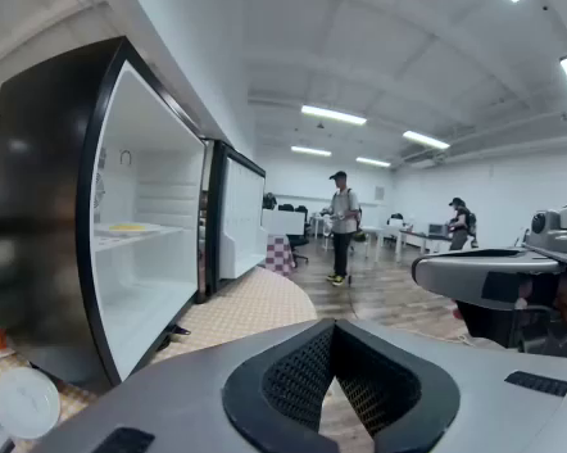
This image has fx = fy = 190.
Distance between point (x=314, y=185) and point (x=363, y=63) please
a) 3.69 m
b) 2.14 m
a
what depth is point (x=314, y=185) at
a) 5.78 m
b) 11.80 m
a
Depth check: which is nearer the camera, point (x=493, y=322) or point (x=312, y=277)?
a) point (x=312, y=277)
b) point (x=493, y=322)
b
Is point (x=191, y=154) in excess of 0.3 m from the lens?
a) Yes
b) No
a
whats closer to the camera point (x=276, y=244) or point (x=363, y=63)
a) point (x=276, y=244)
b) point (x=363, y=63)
a
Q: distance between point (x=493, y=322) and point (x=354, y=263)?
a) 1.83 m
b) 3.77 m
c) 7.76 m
b
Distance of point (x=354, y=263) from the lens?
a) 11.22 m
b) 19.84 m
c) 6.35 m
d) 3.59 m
d
